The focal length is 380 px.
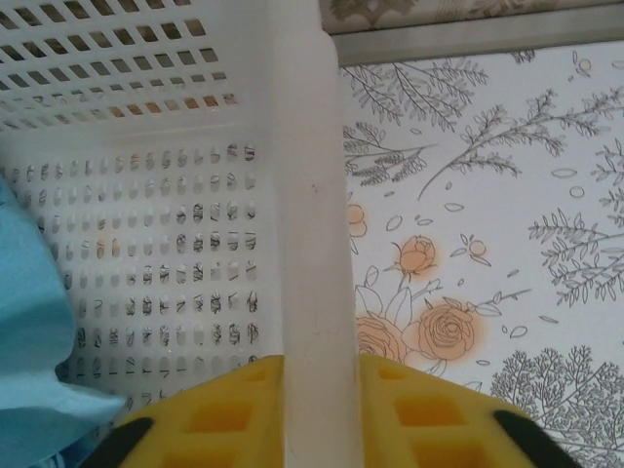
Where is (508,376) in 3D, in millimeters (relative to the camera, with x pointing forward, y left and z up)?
(178, -91, -67)

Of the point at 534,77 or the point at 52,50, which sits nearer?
the point at 52,50

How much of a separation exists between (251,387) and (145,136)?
18.2 centimetres

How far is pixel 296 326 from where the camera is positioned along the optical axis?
0.280 ft

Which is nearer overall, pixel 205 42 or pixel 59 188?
pixel 205 42

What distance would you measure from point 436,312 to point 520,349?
4.2cm

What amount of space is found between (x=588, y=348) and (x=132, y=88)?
9.61 inches

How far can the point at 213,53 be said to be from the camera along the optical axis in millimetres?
156

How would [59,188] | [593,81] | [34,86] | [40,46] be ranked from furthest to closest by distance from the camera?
[59,188]
[593,81]
[34,86]
[40,46]

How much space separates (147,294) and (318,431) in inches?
5.97

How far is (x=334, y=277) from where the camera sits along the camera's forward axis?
0.086 m

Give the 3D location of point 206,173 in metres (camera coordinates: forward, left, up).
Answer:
(0.207, 0.059, 0.034)

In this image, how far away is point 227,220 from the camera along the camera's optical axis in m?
0.202

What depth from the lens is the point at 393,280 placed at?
19.1cm

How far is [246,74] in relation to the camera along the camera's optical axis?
167 millimetres

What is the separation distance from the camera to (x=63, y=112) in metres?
0.191

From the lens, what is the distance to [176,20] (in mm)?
136

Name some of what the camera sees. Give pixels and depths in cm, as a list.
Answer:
- white basket (176, 244): 20.3 cm
